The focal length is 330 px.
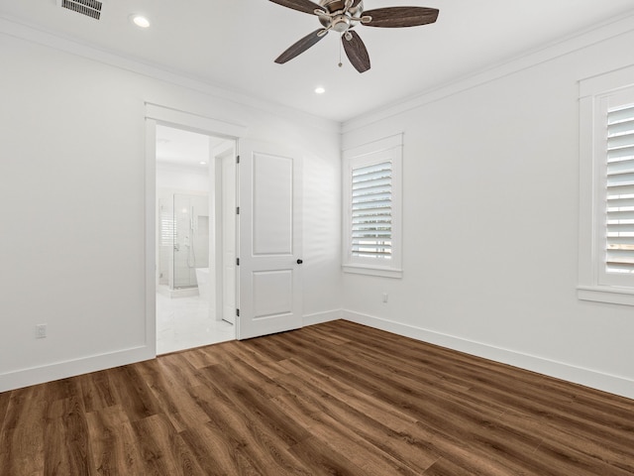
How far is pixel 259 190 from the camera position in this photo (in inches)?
163

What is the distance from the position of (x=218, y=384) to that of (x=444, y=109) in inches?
146

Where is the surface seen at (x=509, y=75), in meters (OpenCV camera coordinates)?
(1.90, -1.60, 3.22)

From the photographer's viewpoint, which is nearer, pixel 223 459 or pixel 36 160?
pixel 223 459

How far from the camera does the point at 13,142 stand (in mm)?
2707

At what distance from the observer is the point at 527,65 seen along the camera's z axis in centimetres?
309

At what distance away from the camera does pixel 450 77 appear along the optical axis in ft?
11.8

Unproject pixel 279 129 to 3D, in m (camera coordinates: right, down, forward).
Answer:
(-0.50, -1.46, 4.39)

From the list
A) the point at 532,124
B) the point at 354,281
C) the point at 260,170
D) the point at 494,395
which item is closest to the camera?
the point at 494,395

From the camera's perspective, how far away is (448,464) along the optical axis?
1.81 metres

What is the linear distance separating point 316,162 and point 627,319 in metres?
3.75

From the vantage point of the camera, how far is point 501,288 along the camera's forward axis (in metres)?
3.29

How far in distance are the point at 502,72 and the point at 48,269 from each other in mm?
4629

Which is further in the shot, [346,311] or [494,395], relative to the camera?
[346,311]

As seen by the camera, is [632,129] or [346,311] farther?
[346,311]

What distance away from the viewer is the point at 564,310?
2.88 m

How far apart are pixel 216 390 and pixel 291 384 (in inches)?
24.4

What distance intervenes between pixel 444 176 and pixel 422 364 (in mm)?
2087

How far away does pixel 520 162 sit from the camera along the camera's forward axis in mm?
3141

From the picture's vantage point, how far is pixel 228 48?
306cm

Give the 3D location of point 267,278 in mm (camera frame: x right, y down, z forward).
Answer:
(-631, 517, 4207)

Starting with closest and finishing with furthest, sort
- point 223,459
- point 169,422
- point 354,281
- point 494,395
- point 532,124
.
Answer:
point 223,459, point 169,422, point 494,395, point 532,124, point 354,281

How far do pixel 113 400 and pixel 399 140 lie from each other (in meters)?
4.02
